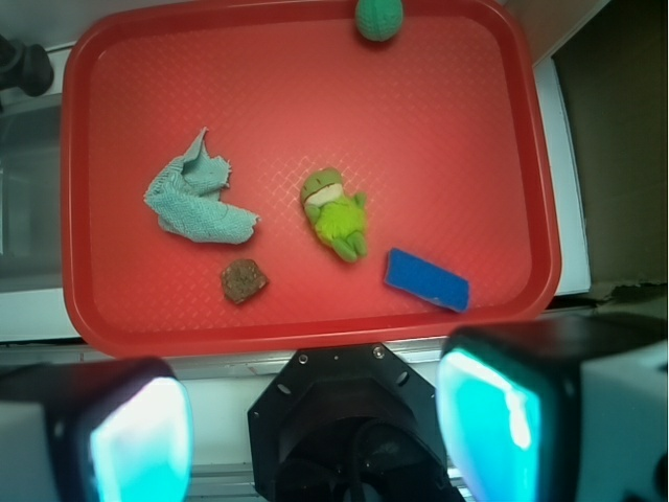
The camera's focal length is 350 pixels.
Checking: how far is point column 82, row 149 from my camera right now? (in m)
0.280 m

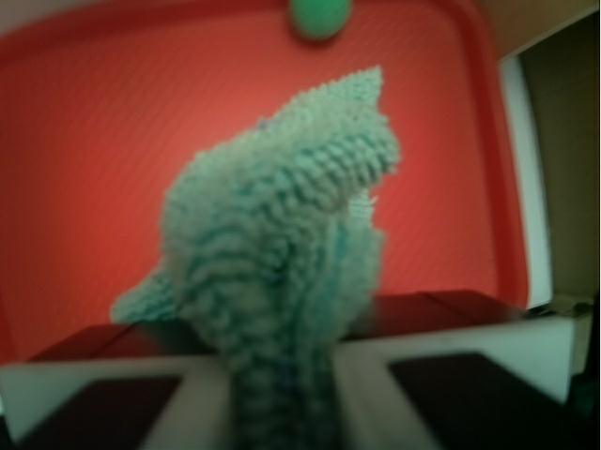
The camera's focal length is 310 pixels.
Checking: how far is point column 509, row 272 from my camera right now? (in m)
0.215 m

